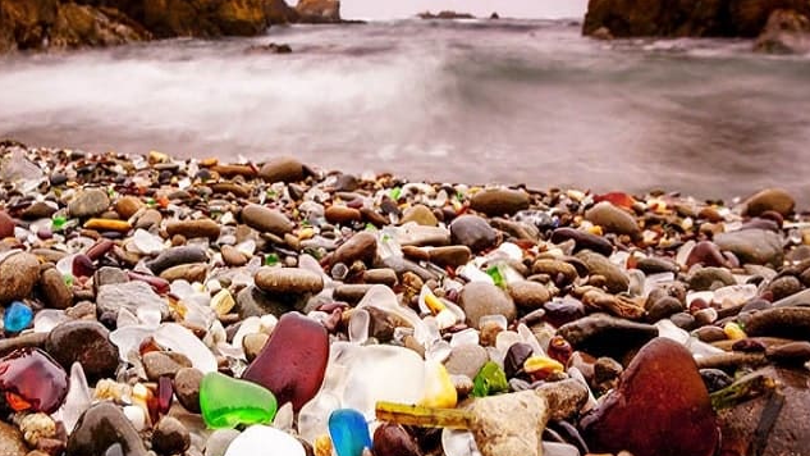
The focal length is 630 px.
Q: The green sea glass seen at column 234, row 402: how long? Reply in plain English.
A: close to 0.8 inches
